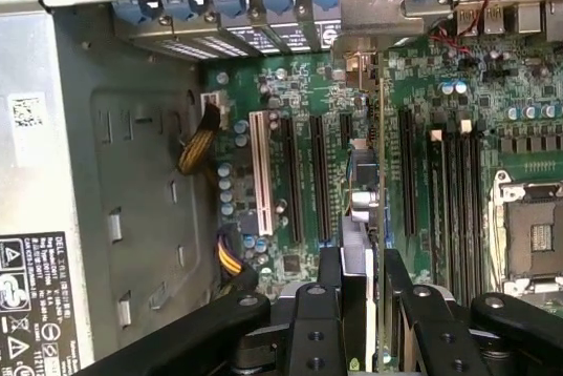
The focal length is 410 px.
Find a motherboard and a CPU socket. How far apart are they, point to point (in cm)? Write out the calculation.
Motherboard: pixel (514, 134), depth ≈ 28.9 cm
CPU socket: pixel (537, 220), depth ≈ 29.2 cm
Difference across the image ≈ 6.3 cm
Depth difference = 29.2 - 28.9 = 0.3 cm
Straight-line distance = √(difference across the image² + depth difference²) = √(6.3² + 0.3²) = 6.3 cm
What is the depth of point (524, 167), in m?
0.292
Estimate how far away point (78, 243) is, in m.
0.152
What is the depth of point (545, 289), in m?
0.294
